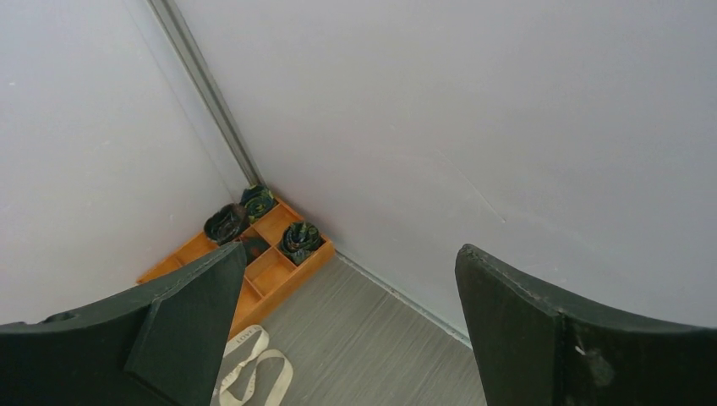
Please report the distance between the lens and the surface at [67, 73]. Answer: The surface at [67, 73] appears at a camera distance of 21.5 inches.
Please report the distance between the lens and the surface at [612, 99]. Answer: The surface at [612, 99] appears at a camera distance of 9.9 inches.
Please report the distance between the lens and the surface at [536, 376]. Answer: The surface at [536, 376] appears at a camera distance of 3.3 inches.
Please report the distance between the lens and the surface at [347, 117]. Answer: The surface at [347, 117] appears at a camera distance of 18.4 inches.
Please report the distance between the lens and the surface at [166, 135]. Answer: The surface at [166, 135] appears at a camera distance of 27.4 inches.
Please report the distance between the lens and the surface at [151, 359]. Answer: The surface at [151, 359] appears at a camera distance of 3.2 inches.
